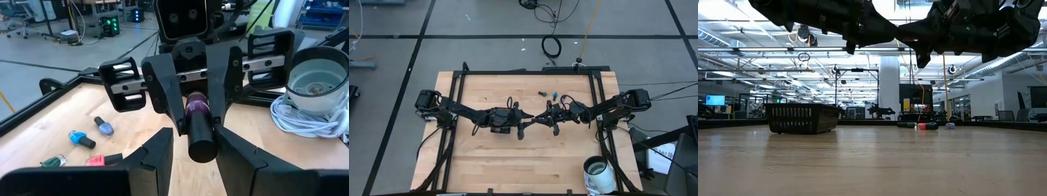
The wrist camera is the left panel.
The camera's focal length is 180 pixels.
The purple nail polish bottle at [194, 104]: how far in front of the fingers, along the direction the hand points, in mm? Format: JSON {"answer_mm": 18}
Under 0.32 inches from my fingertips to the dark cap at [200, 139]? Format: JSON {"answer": false}
